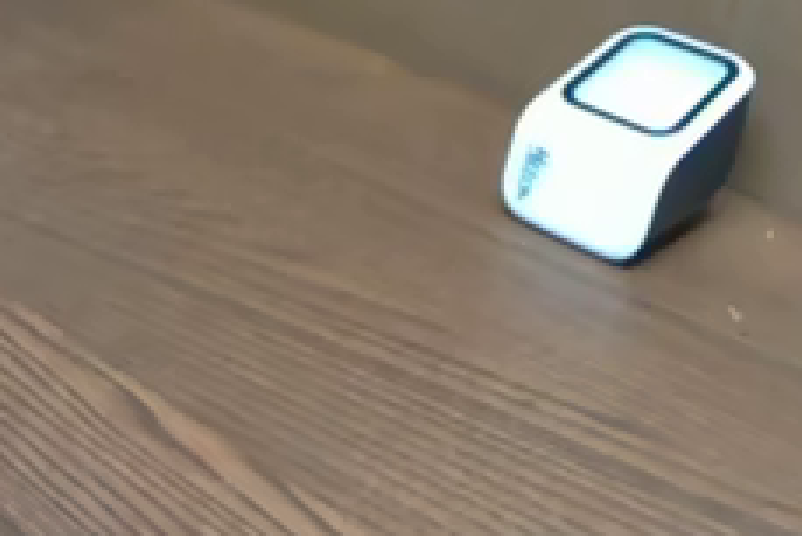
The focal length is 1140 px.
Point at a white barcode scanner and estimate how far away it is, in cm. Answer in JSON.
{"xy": [625, 134], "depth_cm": 56.8}
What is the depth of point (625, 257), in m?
0.569
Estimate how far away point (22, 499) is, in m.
0.359
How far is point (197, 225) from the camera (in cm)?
54.2
